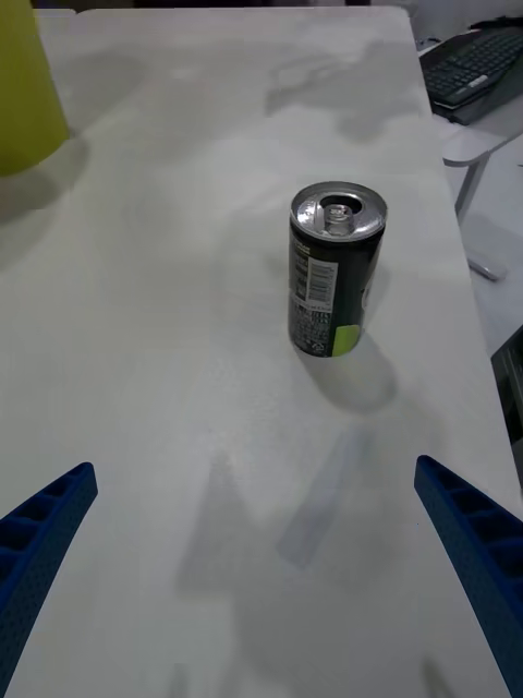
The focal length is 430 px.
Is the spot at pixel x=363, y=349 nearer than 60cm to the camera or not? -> Yep
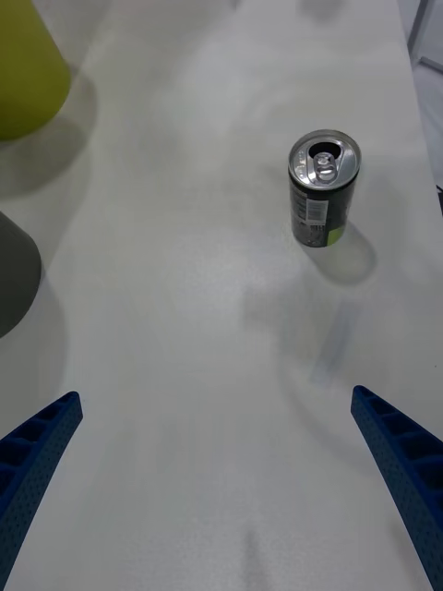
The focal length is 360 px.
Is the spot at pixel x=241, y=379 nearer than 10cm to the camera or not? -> Nope
